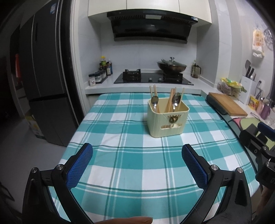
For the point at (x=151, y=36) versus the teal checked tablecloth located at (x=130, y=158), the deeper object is the point at (x=151, y=36).
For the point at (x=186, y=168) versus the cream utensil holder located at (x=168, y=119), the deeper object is the cream utensil holder located at (x=168, y=119).
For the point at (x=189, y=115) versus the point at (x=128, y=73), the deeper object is the point at (x=128, y=73).
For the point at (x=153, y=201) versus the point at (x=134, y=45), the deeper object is the point at (x=134, y=45).
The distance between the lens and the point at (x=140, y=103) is 0.710 m.
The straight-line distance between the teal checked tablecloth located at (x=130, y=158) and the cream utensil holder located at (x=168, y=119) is 0.204 m.
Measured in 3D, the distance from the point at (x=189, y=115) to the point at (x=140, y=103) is 0.331 m.
